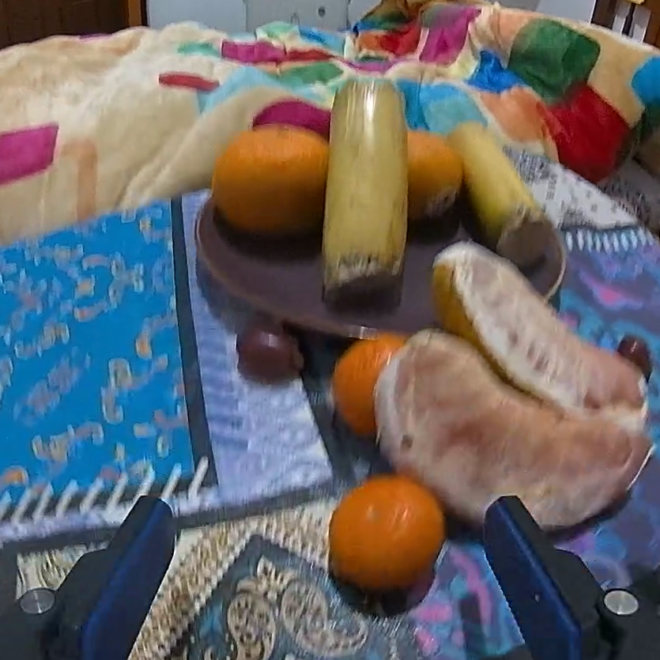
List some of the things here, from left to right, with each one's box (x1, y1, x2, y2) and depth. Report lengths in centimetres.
1. brown plate: [196, 202, 566, 338]; 22.3 cm
2. large orange fruit: [212, 126, 329, 237]; 21.3 cm
3. dark red grape: [236, 317, 304, 383]; 18.7 cm
4. yellow sugarcane piece: [322, 79, 408, 303]; 19.3 cm
5. large orange fruit: [329, 476, 445, 591]; 12.4 cm
6. large orange fruit: [332, 334, 406, 436]; 16.1 cm
7. peeled pomelo segment: [375, 330, 653, 528]; 14.0 cm
8. large orange fruit: [408, 130, 464, 220]; 23.3 cm
9. peeled pomelo segment: [432, 242, 647, 428]; 16.4 cm
10. yellow sugarcane piece: [448, 123, 553, 268]; 21.0 cm
11. dark red grape: [617, 336, 652, 380]; 20.0 cm

